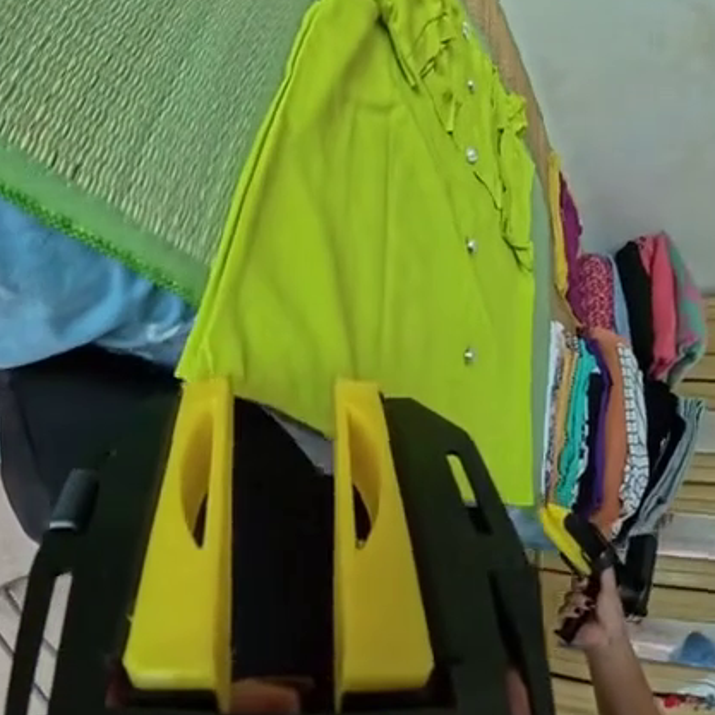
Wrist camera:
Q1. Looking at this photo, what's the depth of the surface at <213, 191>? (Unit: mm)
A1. 245 millimeters.

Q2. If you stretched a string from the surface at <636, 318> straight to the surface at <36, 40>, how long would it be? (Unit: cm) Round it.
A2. 179 centimeters.

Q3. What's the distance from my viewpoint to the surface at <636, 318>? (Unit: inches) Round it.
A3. 61 inches.

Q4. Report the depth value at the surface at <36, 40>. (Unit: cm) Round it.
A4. 16 centimeters.

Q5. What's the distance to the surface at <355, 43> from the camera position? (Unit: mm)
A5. 381 millimeters.

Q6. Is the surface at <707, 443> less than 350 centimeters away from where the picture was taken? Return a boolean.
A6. True

